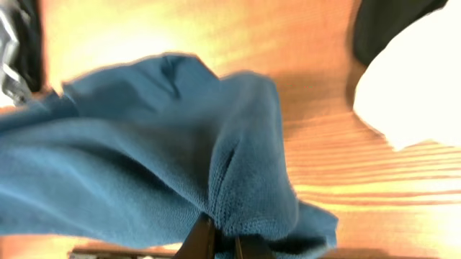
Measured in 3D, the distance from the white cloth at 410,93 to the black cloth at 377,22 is ninety-six millimetres.
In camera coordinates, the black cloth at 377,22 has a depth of two hundred eighty-four millimetres.
